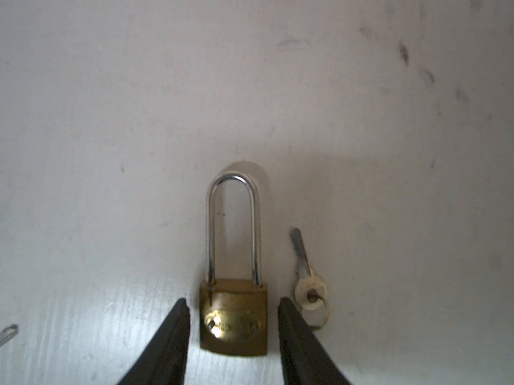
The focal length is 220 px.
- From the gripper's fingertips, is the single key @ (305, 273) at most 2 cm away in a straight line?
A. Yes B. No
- B. No
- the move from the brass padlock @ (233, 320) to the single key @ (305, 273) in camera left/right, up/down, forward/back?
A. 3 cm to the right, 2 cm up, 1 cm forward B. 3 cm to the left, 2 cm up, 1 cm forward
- A. 3 cm to the right, 2 cm up, 1 cm forward
